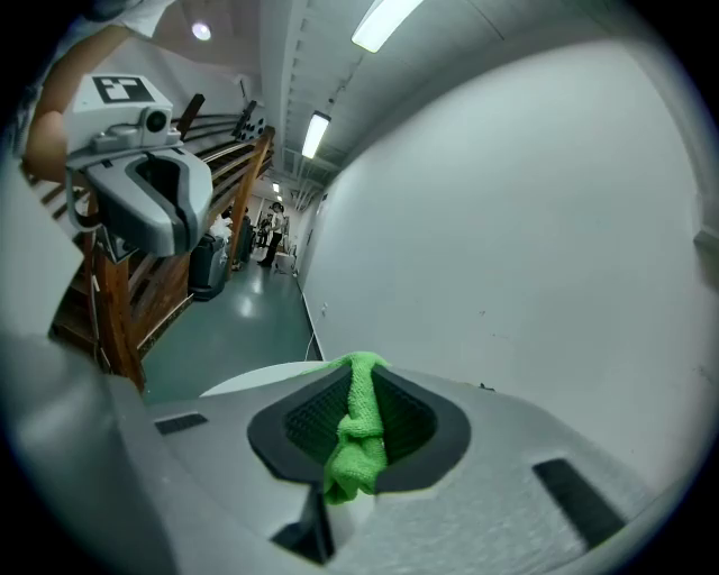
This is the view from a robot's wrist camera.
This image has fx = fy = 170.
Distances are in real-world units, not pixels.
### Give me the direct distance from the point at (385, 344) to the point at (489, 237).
~58 centimeters.

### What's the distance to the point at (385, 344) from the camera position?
~73 centimeters.

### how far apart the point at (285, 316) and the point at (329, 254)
~93 centimeters.

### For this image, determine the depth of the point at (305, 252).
~340 centimeters.

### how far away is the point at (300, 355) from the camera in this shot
~139 centimeters.

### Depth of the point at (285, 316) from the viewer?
~194 centimeters.

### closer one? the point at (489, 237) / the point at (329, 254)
The point at (489, 237).

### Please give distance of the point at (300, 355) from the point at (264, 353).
~31 centimeters.

